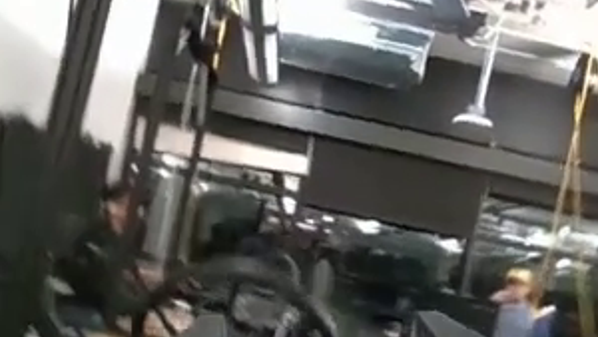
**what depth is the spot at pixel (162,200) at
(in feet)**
13.7

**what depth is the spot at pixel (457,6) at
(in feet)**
12.8

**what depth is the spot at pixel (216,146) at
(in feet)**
15.5

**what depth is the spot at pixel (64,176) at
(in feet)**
2.7

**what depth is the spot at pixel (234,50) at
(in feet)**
15.9

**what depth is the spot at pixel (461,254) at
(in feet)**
15.4

